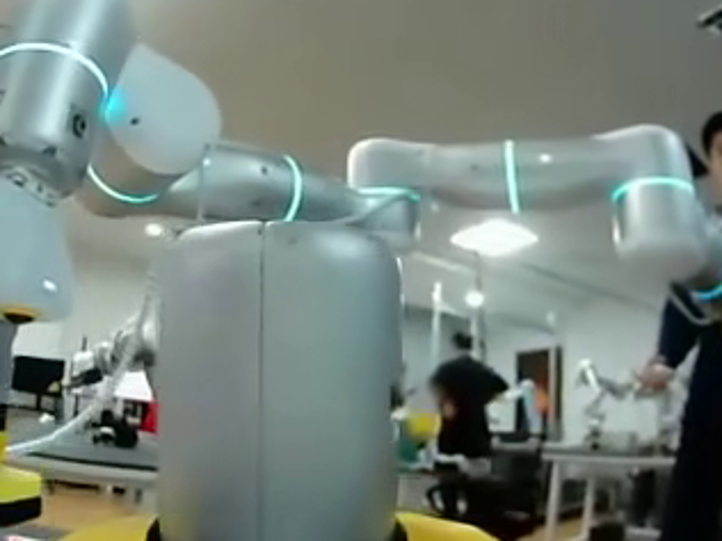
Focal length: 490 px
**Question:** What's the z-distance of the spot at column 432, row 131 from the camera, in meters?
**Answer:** 3.01m

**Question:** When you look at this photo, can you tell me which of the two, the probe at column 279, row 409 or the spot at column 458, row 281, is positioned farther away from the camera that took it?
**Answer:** the spot at column 458, row 281

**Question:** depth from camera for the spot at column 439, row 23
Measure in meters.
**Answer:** 2.11m

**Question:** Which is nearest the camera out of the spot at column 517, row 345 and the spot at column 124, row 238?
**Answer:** the spot at column 124, row 238

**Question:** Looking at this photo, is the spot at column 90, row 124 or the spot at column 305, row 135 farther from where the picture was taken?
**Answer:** the spot at column 305, row 135

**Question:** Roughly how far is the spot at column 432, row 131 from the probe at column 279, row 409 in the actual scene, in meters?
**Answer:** 3.11m

